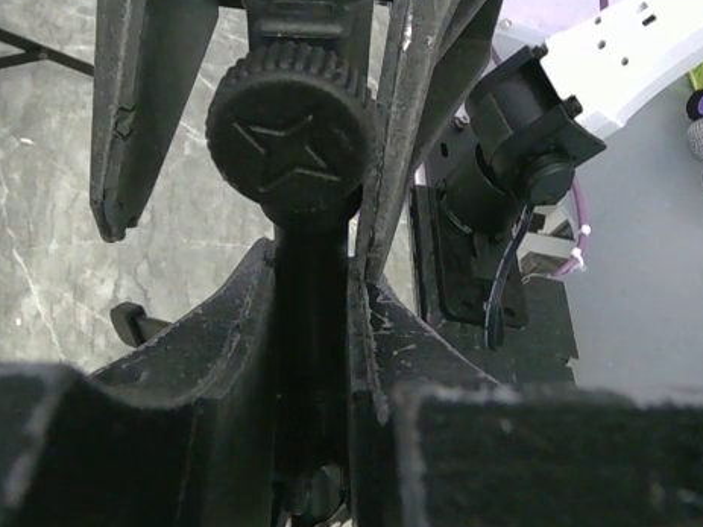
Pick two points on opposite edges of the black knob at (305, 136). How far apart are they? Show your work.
Actual size ≈ 2.4 cm
Edges: (207, 120), (370, 147)
Size in the image = √((370 − 207)² + (147 − 120)²) = 165 px
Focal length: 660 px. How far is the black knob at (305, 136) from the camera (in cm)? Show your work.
Depth = focal length × actual size / size in the image = 660 × 2.4 / 165 = 9.6 cm
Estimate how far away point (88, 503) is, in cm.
3.9
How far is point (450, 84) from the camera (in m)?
0.146
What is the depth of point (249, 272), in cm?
12.1
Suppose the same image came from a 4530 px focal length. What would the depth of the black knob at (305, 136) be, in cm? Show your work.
Depth = focal length × actual size / size in the image = 4530 × 2.4 / 165 = 65.9 cm
